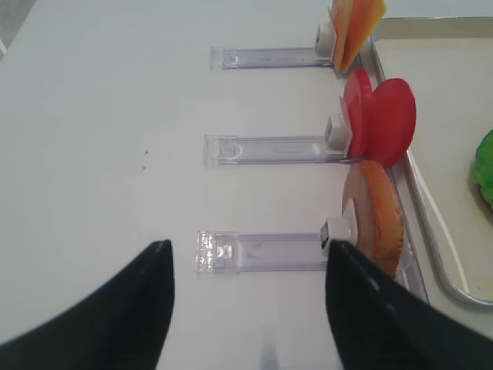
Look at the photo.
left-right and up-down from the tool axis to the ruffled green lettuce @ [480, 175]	7.4 inches to the right, 1.9 inches down
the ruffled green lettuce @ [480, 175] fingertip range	10.4 inches
